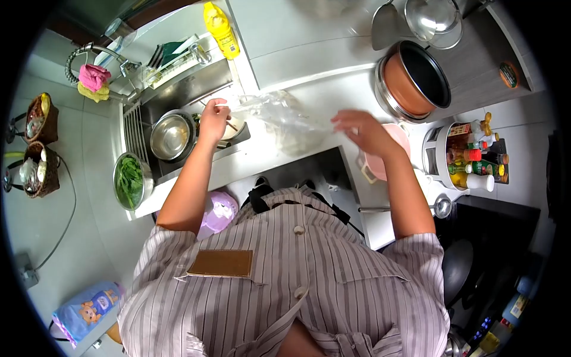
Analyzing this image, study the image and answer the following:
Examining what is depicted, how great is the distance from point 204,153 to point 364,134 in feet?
1.029

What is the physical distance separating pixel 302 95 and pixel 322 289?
0.533 meters

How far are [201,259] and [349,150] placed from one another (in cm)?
52.6

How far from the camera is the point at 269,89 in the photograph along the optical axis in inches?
20.38

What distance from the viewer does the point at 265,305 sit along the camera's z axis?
14.5 cm

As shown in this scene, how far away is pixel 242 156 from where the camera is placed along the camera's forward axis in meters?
0.579

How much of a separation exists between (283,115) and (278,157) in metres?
0.203

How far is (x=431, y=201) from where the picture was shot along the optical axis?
1.815ft

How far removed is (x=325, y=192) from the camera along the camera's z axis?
129.9 cm

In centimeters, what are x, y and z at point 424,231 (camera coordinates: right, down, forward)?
(26.8, 10.3, 25.8)

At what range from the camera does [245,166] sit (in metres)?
0.586

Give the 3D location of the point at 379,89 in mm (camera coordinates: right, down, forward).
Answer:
(296, -268, 453)

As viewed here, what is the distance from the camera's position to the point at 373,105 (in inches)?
21.46

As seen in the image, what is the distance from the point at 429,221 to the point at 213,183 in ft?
2.041

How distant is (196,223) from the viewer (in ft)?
1.090

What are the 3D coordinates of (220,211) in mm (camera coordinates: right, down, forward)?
(-438, 243, 1222)

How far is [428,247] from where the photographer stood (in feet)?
0.786

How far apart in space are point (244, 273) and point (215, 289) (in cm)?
3.7

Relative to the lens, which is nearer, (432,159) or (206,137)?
(206,137)
